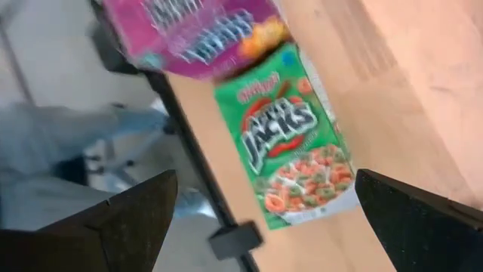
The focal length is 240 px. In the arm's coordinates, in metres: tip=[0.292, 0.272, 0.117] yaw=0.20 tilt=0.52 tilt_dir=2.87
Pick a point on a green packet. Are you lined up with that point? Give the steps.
Green packet: pixel (289, 143)
Where the gripper would land: (300, 153)
Gap right in the image ≈ -0.008 m
Gap up in the image ≈ 0.007 m
Image right, in the arm's axes = (cos(yaw), sin(yaw)) = (cos(0.20), sin(0.20)) = (0.980, 0.199)
Image up, in the arm's axes = (-sin(yaw), cos(yaw)) = (-0.199, 0.980)
Move = gap right * image right + gap up * image up = -0.008 * (0.980, 0.199) + 0.007 * (-0.199, 0.980) = (-0.009, 0.005) m
New position = tip + move = (0.292, 0.272) + (-0.009, 0.005) = (0.283, 0.277) m
Distance to move = sqrt((-0.009)^2 + 0.005^2) = 0.010 m
Lined up (within 0.02 m)? 0.010 < 0.02, so yes
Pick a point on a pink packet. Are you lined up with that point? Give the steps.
Pink packet: pixel (189, 38)
Where the gripper would land: (300, 153)
Gap right in the image ≈ -0.042 m
Gap up in the image ≈ 0.066 m
Image right, in the arm's axes = (cos(yaw), sin(yaw)) = (cos(0.20), sin(0.20)) = (0.980, 0.199)
Image up, in the arm's axes = (-sin(yaw), cos(yaw)) = (-0.199, 0.980)
Move = gap right * image right + gap up * image up = -0.042 * (0.980, 0.199) + 0.066 * (-0.199, 0.980) = (-0.054, 0.056) m
New position = tip + move = (0.292, 0.272) + (-0.054, 0.056) = (0.238, 0.328) m
Distance to move = sqrt((-0.054)^2 + 0.056^2) = 0.078 m
Lined up (within 0.02 m)? 0.078 >= 0.02, so no
